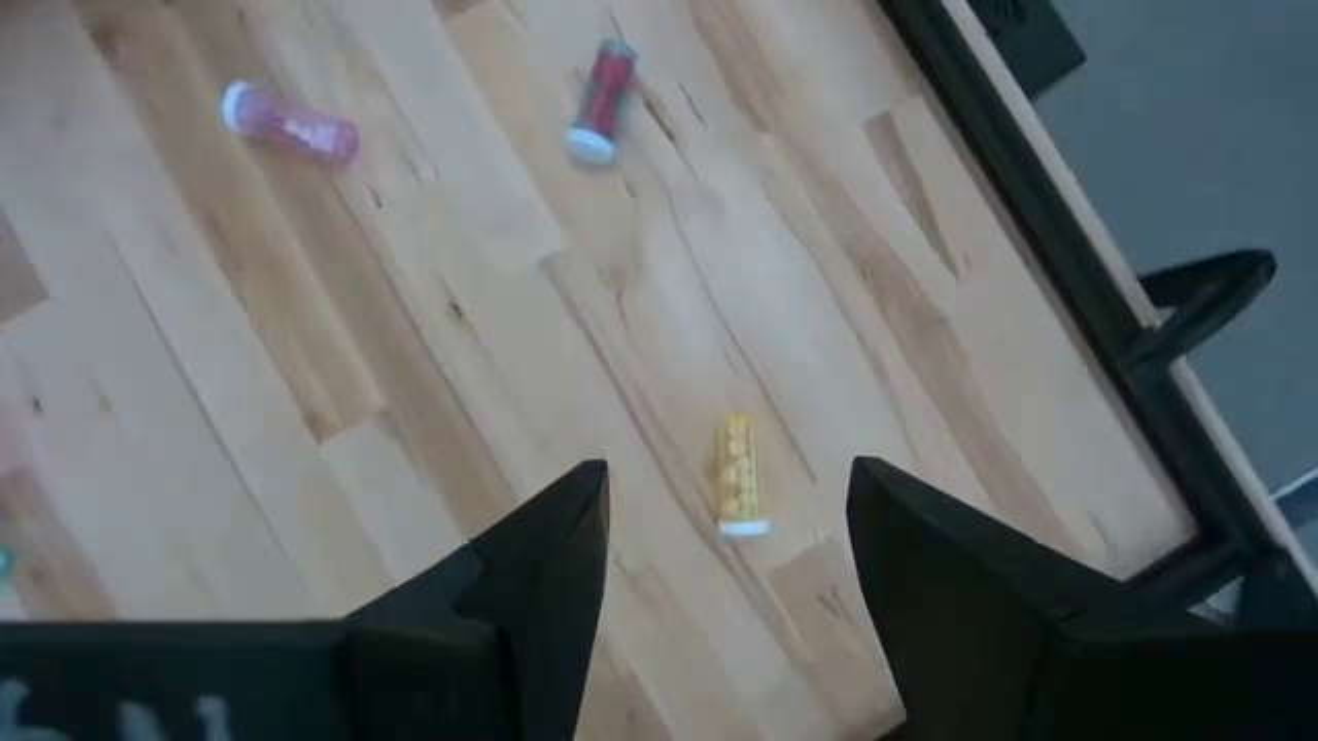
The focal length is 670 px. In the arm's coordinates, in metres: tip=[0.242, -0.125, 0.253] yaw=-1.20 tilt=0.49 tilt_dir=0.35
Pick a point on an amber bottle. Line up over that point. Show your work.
Amber bottle: pixel (736, 474)
Spot straight below the gripper: (683, 469)
Offset right in the image ≈ 0.029 m
Offset up in the image ≈ -0.003 m
Image right, in the arm's axes = (cos(yaw), sin(yaw)) = (cos(-1.20), sin(-1.20)) = (0.362, -0.932)
Image up, in the arm's axes = (-sin(yaw), cos(yaw)) = (0.932, 0.362)
Move = offset right * image right + offset up * image up = 0.029 * (0.362, -0.932) + (-0.003) * (0.932, 0.362) = (0.008, -0.028) m
New position = tip + move = (0.242, -0.125) + (0.008, -0.028) = (0.250, -0.153) m
Distance to move = sqrt(0.008^2 + (-0.028)^2) = 0.029 m
Lined up already (within 0.02 m)? 0.029 >= 0.02, so no
